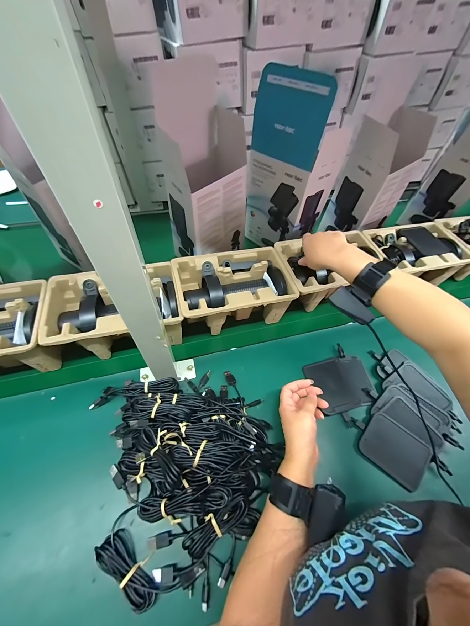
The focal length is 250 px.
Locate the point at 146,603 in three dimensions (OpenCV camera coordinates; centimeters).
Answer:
(-10.4, 34.1, 28.8)

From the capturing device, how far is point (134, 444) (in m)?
0.353

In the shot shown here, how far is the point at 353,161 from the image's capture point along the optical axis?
0.573 meters

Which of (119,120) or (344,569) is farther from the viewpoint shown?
(119,120)

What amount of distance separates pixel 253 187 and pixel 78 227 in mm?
506

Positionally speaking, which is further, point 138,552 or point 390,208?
point 390,208

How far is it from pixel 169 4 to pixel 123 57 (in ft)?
0.423

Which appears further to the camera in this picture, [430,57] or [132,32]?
[430,57]

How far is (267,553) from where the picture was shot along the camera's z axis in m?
0.293

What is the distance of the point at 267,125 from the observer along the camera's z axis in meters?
0.482

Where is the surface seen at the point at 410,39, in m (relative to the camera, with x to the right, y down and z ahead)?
(0.433, -0.675, 0.606)

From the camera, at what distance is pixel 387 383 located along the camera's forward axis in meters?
0.461

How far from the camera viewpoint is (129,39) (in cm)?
49.6

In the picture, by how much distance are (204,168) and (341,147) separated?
0.956ft

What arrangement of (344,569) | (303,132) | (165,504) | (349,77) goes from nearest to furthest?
1. (344,569)
2. (165,504)
3. (303,132)
4. (349,77)

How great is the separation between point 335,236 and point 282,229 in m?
0.207

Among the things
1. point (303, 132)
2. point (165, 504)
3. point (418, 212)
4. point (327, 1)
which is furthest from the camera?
point (418, 212)

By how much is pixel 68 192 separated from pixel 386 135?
589 millimetres

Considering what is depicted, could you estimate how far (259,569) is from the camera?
284mm

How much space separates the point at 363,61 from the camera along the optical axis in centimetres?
61.0

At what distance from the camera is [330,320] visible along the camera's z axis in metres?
0.568

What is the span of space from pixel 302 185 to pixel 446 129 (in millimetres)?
710

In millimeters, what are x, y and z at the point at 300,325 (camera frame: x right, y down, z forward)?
(157, 29, 590)
